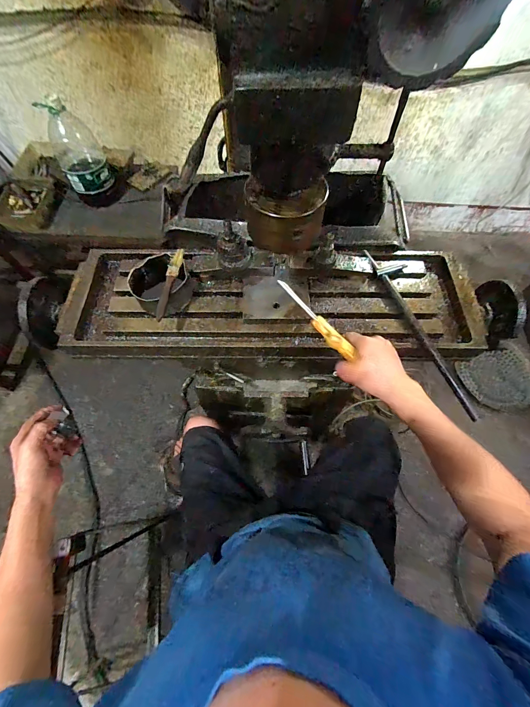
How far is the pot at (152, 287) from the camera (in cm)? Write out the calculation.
Opposite edges: (142, 260), (182, 310)
True span across the line of sight ≈ 12.3 cm
Apparent span = √((182 − 142)² + (310 − 260)²) = 64 px
Focal length ≈ 300 px
Depth = focal length × true span ÷ apparent span = 300 × 12.3 ÷ 64 = 57.7 cm
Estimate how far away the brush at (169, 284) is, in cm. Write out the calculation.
Opposite edges: (182, 249), (156, 320)
True span across the line of sight ≈ 13.3 cm
Apparent span = √((182 − 156)² + (320 − 249)²) = 76 px
Depth = focal length × true span ÷ apparent span = 300 × 13.3 ÷ 76 = 52.5 cm
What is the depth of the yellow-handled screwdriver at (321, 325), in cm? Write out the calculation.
Opposite edges: (277, 283), (356, 357)
True span across the line of sight ≈ 15.3 cm
Apparent span = √((356 − 277)² + (357 − 283)²) = 108 px
Depth = focal length × true span ÷ apparent span = 300 × 15.3 ÷ 108 = 42.5 cm
